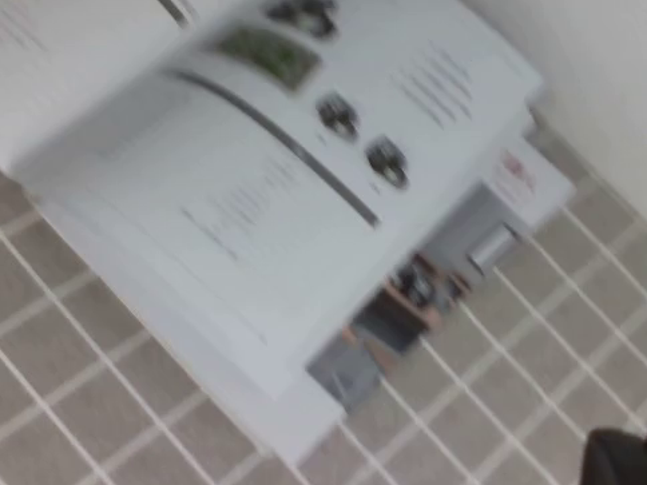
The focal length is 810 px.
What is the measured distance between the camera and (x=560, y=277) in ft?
1.778

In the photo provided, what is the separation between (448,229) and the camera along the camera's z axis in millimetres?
520

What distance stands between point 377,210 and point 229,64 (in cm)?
12.8

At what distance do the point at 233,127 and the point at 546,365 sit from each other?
245mm

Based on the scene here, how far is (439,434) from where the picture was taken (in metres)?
0.475

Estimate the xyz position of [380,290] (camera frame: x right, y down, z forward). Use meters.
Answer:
(0.034, 0.029, 0.487)

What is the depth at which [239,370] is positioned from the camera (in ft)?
1.450

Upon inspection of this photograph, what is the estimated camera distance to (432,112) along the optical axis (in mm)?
508

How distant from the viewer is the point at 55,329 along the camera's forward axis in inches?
17.13

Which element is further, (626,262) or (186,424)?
(626,262)

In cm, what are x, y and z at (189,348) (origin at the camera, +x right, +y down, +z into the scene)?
(-7.4, 5.8, 44.3)

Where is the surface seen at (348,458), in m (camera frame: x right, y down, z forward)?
(0.014, 0.122, 0.454)

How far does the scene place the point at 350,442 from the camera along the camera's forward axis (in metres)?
0.458

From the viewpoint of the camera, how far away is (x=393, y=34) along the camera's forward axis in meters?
0.522

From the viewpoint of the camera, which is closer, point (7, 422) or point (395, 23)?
point (7, 422)

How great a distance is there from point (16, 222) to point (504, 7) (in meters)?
0.338

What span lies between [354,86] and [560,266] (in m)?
0.184

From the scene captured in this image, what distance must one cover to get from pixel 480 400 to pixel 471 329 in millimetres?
45

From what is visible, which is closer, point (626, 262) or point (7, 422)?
point (7, 422)

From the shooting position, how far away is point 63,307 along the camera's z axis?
17.36 inches

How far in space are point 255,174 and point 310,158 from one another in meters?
0.035
